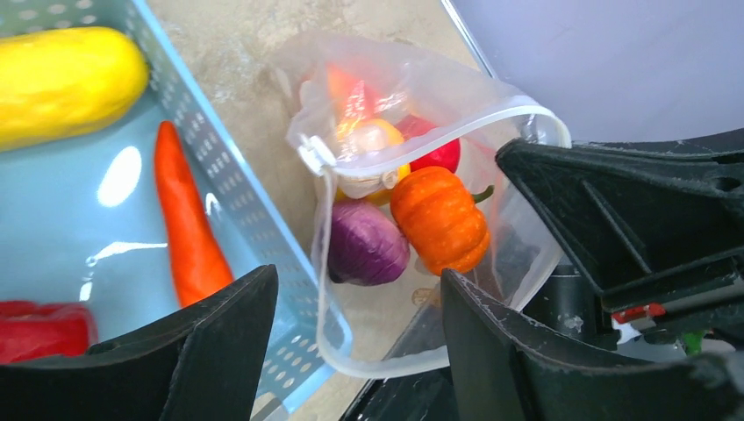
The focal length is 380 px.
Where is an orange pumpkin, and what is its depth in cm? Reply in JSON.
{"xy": [440, 219], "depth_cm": 25.9}
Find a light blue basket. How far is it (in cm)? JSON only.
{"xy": [94, 236], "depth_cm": 26.3}
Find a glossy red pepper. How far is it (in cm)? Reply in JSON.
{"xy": [414, 126], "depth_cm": 18.0}
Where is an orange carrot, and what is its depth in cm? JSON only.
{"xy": [200, 269], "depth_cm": 26.1}
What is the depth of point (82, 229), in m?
0.260
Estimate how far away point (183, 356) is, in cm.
7.5
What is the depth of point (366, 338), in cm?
37.3
